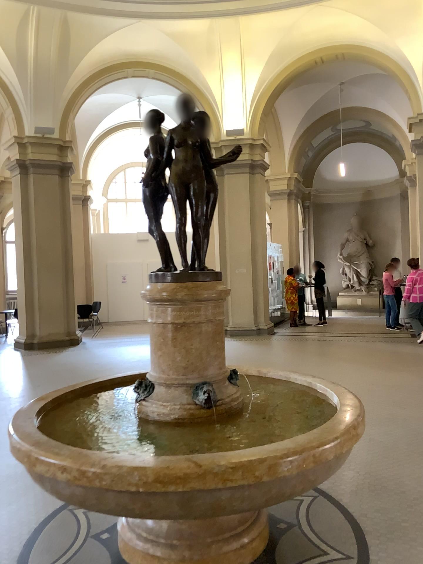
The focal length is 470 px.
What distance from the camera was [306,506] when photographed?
293 centimetres

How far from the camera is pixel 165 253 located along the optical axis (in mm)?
2674

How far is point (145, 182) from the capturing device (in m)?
2.68

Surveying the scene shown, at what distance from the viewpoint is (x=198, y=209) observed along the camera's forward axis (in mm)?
2641

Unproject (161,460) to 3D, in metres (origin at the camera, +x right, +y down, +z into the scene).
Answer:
(-0.21, 0.72, 1.87)

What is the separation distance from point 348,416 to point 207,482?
0.85 m

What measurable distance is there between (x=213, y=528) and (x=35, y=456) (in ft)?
3.40

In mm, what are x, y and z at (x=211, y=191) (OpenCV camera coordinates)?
(-5, -525, 2779)

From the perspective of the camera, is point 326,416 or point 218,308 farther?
point 218,308

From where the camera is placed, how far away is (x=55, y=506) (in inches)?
124

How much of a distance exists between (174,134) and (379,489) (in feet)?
8.86

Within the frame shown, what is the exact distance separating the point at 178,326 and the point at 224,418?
57cm

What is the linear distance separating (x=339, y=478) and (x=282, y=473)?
1.69m

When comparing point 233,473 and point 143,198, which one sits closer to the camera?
point 233,473

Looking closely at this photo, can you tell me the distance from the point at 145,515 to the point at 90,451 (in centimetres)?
34

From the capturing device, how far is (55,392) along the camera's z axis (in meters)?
3.01

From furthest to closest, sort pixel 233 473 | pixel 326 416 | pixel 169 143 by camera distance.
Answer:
1. pixel 169 143
2. pixel 326 416
3. pixel 233 473

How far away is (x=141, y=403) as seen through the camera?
2611mm

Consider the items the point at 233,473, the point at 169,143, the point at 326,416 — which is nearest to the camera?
the point at 233,473

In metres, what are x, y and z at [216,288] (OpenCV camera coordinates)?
(0.02, 0.05, 2.62)

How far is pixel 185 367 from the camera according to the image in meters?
2.58

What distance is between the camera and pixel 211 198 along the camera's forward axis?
2.77 metres
